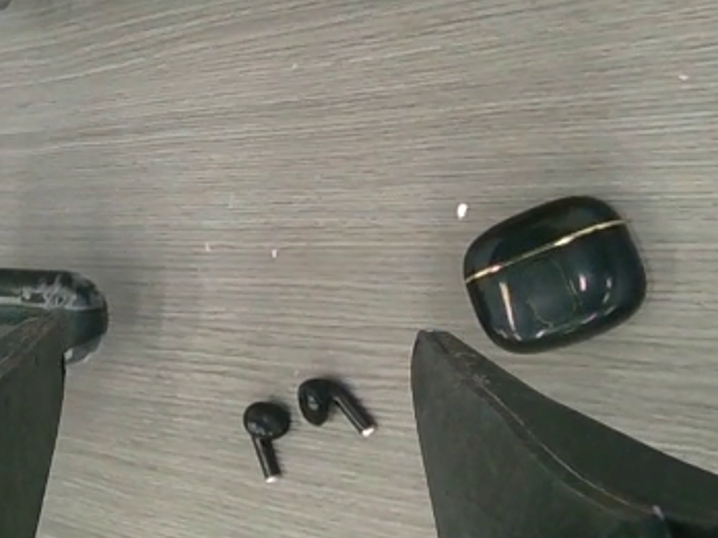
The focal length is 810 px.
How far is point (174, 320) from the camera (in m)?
0.358
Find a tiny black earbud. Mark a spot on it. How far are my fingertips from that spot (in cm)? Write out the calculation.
Where the fingertips would meet: at (235, 354), depth ≈ 14.9 cm
Tiny black earbud: at (318, 392), depth ≈ 30.4 cm
Forward = object depth - fingertip depth = 30.4 - 14.9 = 15.5 cm
Right of the fingertips ≈ 2.8 cm
Down from the fingertips ≈ 3.3 cm
Total distance = sqrt(forward^2 + right^2 + down^2) = sqrt(15.5^2 + 2.8^2 + 3.3^2) = 16.1 cm
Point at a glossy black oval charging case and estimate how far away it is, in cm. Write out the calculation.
Position in the image: (558, 277)
Opposite edges: (476, 306), (633, 243)
Apparent size = sqrt((633 - 476)^2 + (306 - 243)^2) = 169 px
Actual size ≈ 5.1 cm
Distance from the camera = focal length * actual size / apparent size = 810 * 5.1 / 169 = 24.4 cm
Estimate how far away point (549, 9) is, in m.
0.277
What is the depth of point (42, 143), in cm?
41.6
